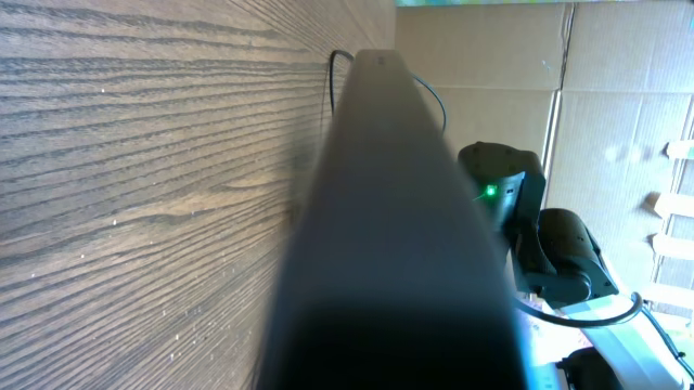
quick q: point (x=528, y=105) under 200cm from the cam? Yes.
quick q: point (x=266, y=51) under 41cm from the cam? Yes.
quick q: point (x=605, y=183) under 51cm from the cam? No.
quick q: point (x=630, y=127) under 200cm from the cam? Yes.
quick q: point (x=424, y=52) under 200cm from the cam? Yes.
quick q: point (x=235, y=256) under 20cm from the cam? No.
